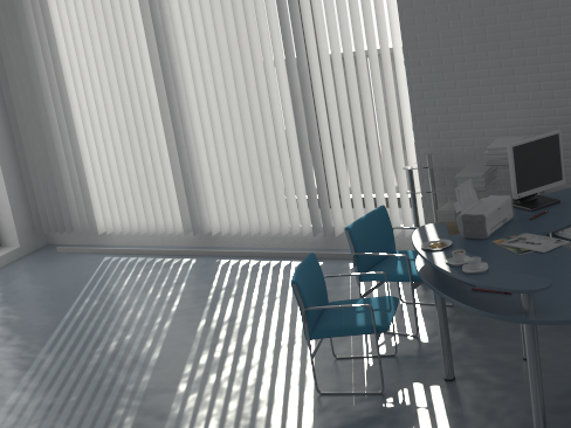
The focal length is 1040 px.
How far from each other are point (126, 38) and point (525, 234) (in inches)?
169

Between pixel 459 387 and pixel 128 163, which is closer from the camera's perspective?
pixel 459 387

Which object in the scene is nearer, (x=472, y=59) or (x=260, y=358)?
(x=260, y=358)

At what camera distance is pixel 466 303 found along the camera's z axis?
16.4 ft

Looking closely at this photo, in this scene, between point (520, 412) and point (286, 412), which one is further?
point (286, 412)

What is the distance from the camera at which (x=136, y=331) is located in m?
7.49

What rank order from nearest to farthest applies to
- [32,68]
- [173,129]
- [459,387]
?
1. [459,387]
2. [173,129]
3. [32,68]

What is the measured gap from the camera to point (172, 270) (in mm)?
8770

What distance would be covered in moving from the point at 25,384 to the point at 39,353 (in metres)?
0.53

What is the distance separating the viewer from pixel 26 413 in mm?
6384

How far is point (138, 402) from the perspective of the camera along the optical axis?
6292mm

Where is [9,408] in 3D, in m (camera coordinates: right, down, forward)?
(-1.76, 1.25, 6.49)

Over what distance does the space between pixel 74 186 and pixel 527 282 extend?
5808 millimetres

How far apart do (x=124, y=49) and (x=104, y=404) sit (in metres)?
3.66

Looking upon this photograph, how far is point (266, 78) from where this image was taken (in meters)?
8.25

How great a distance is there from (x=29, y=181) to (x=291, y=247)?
2854mm

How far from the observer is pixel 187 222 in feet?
30.2

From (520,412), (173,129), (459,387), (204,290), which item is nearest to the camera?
(520,412)

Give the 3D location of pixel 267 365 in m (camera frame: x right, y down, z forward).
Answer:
(-0.12, 0.96, 6.55)

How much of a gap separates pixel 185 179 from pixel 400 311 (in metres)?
2.70

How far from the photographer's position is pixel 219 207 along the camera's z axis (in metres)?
8.92

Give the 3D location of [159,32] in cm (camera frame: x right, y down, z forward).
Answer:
(-106, -153, 869)

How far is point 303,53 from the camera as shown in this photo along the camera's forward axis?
8154 millimetres
